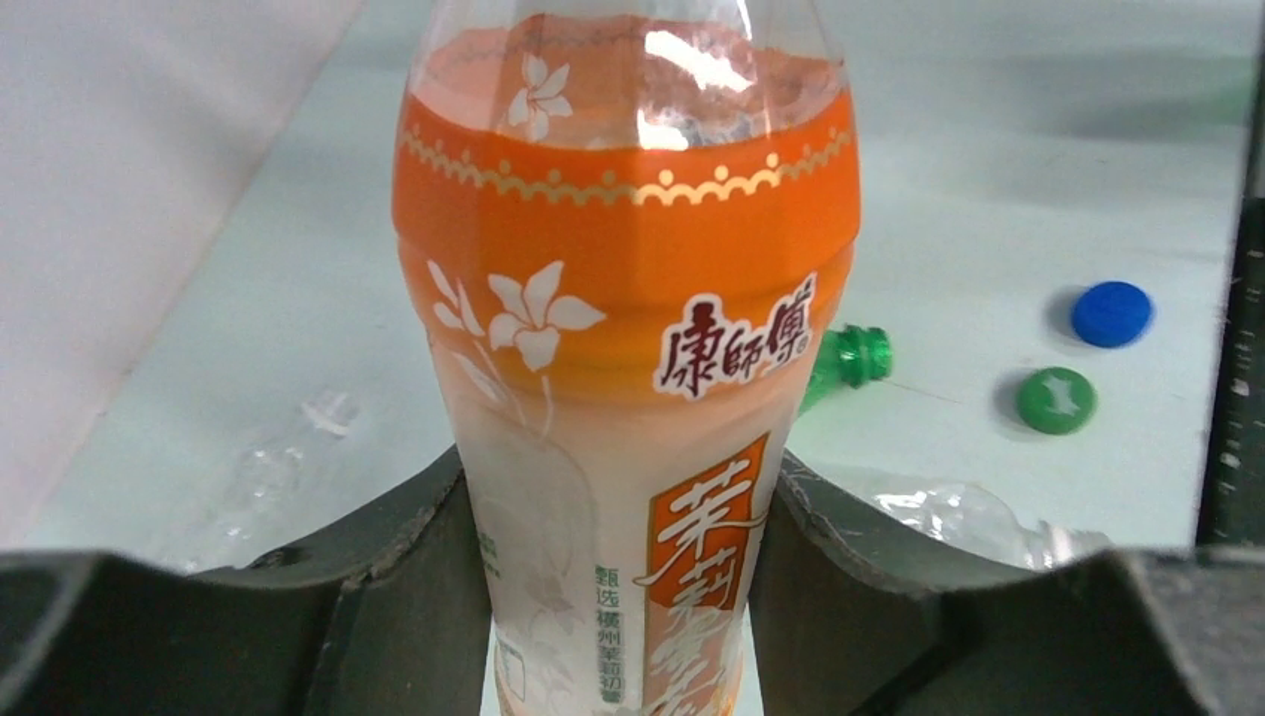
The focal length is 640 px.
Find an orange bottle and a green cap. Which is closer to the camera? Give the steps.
Orange bottle: pixel (625, 205), depth ≈ 6.1 cm
Green cap: pixel (1056, 402), depth ≈ 28.5 cm
Compare the depths: 6.1 < 28.5
Closer: orange bottle
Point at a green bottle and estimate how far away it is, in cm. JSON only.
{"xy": [854, 354], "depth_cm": 31.1}
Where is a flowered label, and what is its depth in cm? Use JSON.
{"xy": [713, 349], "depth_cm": 6.8}
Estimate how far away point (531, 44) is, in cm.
6.2
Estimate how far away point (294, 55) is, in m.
0.621
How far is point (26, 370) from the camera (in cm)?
49.2
